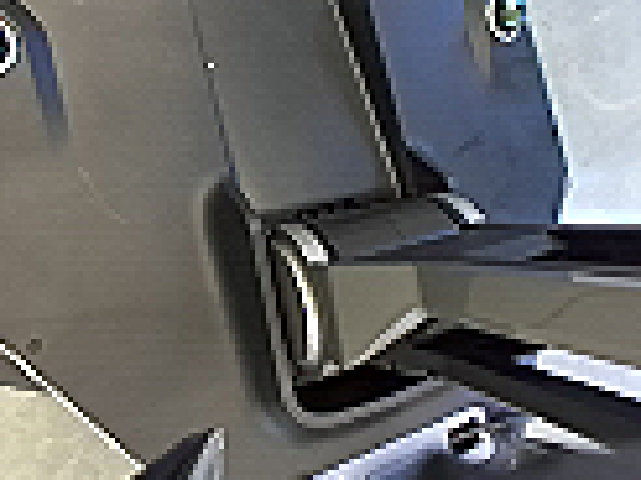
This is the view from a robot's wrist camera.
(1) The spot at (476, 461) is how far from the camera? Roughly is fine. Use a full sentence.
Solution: The range from the camera to the spot at (476, 461) is 17 in.
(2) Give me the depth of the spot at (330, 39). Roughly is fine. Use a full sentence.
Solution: The spot at (330, 39) appears at a camera distance of 21 in.
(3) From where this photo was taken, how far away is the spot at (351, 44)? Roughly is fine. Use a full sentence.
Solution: Measured from the camera, the spot at (351, 44) is 21 in away.
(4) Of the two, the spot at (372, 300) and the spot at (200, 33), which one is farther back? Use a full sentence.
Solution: Comparing how far the spot at (372, 300) and the spot at (200, 33) are from the camera, the farther is the spot at (200, 33).
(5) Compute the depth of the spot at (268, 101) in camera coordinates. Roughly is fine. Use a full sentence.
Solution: The distance between the lens and the spot at (268, 101) is 19 in.
